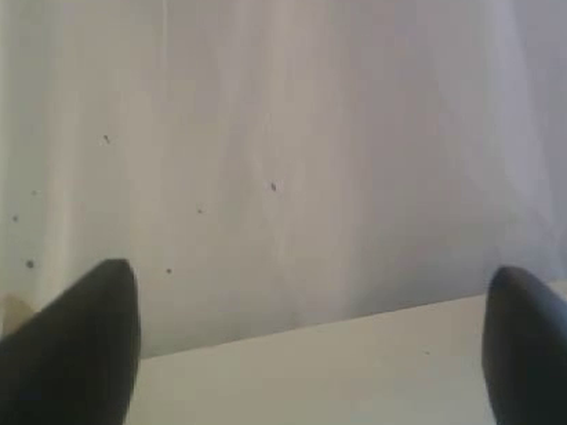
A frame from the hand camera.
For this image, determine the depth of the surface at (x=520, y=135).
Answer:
approximately 746 millimetres
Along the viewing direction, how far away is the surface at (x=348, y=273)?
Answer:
approximately 791 millimetres
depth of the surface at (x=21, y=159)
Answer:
approximately 818 millimetres
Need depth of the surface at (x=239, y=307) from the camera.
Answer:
approximately 813 millimetres
